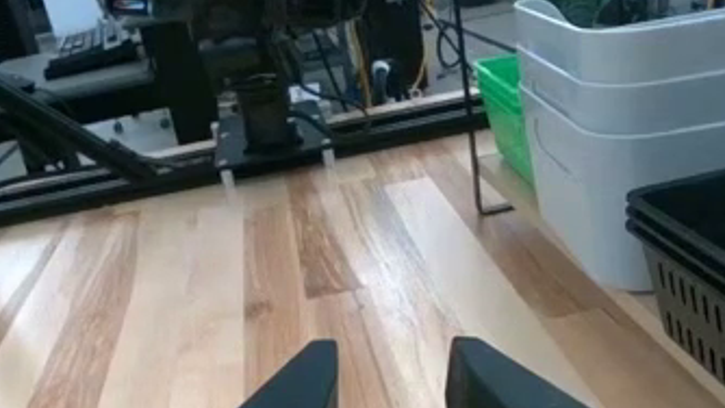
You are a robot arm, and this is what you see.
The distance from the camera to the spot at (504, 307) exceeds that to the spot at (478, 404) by 321 millimeters.
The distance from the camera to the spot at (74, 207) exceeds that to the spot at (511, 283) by 256 millimeters.
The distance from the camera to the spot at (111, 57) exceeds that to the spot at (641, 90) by 735 millimeters.
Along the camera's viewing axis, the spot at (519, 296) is 416 millimeters out.
